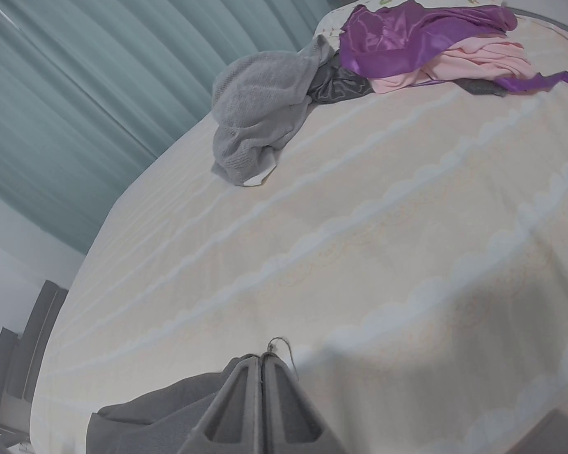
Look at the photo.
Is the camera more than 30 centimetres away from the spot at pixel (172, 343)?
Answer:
no
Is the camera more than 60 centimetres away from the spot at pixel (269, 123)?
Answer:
no
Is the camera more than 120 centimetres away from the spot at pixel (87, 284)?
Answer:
no
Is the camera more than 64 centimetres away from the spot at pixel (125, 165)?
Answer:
yes
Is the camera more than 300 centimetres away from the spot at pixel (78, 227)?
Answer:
no
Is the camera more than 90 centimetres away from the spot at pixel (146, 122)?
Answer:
yes
